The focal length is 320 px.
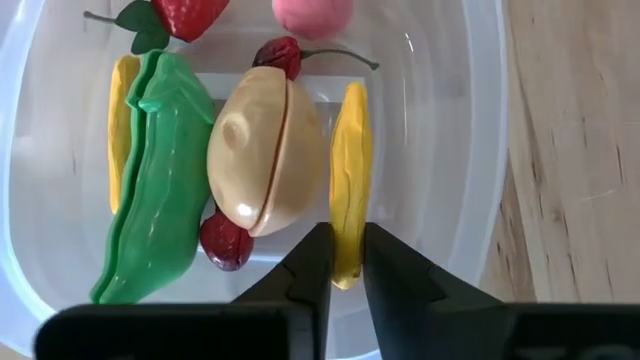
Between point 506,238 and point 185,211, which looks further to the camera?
point 506,238

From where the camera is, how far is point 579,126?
5.60 inches

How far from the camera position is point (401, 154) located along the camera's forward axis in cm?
14.4

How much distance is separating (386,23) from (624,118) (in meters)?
0.11

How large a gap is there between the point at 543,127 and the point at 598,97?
29mm

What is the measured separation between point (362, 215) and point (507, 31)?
117 mm

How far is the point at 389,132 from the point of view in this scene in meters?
0.14

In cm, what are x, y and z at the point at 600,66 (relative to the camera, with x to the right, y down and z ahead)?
(12.5, -5.2, 14.5)

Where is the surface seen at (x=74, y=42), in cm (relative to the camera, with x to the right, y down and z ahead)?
(-12.3, -6.9, 15.8)

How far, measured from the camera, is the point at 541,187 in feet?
0.46

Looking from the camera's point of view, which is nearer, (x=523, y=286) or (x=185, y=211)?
(x=185, y=211)

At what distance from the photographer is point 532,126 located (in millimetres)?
143

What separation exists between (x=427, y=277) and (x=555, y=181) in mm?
109

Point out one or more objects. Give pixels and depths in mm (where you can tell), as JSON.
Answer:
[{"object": "yellow strip", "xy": [350, 180], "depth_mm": 98}, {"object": "strawberry", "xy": [184, 13]}, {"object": "green pod", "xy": [157, 189], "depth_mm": 104}]

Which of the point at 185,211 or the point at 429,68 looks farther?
the point at 429,68

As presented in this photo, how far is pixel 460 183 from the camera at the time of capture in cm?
14.1

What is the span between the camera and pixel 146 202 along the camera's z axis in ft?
0.34

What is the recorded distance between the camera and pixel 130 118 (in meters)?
0.11
